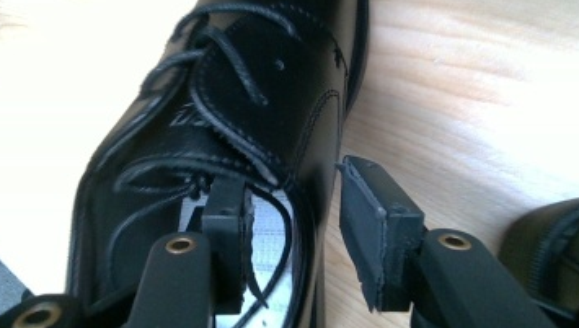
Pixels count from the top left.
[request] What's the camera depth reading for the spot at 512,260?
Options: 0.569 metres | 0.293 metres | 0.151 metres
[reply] 0.151 metres
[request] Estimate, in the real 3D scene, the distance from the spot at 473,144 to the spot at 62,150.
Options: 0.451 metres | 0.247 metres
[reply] 0.247 metres
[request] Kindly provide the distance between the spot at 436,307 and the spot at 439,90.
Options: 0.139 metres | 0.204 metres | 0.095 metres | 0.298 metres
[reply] 0.139 metres
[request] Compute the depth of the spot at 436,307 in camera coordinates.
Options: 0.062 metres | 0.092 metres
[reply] 0.062 metres
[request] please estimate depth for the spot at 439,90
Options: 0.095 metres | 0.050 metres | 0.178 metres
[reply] 0.178 metres
